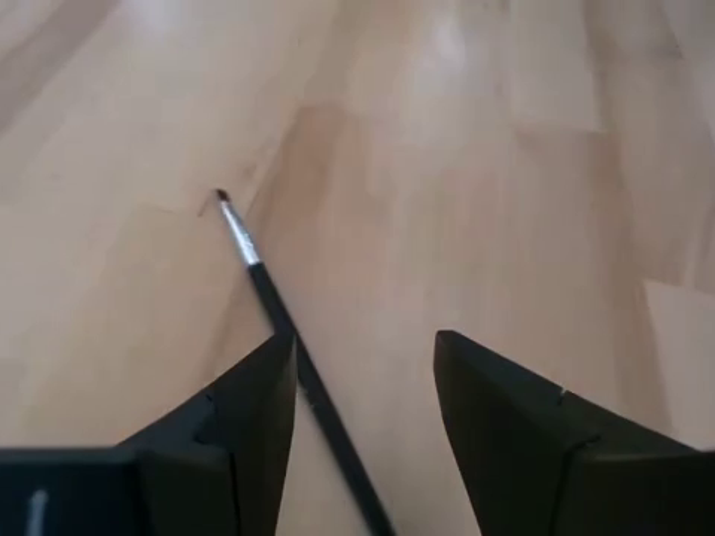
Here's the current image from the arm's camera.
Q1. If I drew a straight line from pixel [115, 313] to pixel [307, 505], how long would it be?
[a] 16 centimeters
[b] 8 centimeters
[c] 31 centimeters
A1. b

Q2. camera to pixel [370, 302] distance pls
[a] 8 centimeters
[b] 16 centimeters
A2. b

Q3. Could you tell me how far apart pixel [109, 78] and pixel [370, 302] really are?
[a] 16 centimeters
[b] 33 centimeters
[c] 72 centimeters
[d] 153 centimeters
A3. a

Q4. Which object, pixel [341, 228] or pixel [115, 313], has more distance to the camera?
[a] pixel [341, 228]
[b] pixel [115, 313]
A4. a

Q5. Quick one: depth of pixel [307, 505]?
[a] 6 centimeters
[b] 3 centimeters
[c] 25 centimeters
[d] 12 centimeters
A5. d

